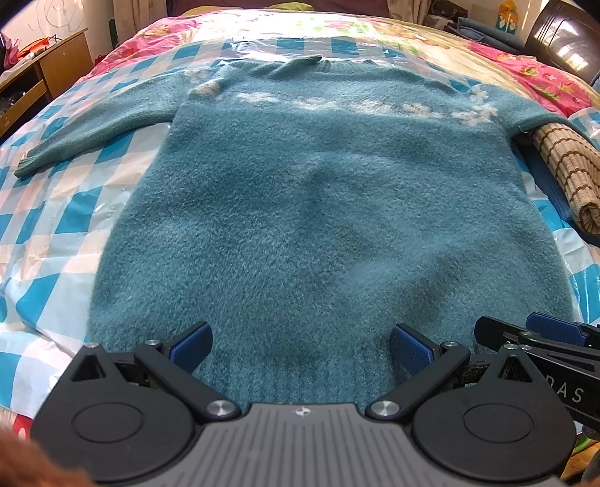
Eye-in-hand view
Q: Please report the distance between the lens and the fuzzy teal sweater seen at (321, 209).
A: Close to 21.4 centimetres.
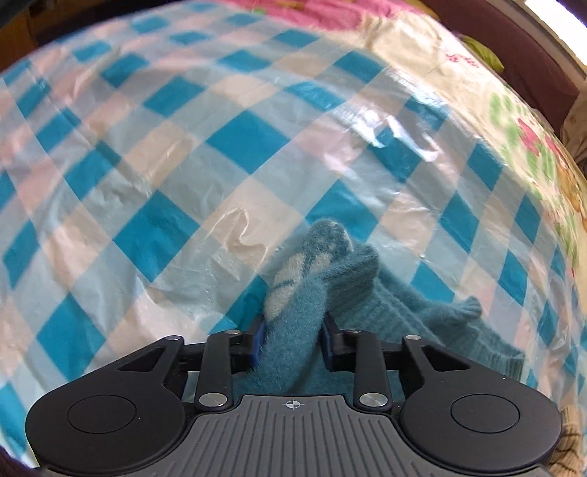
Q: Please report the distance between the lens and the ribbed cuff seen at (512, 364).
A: Close to 17.6 centimetres.
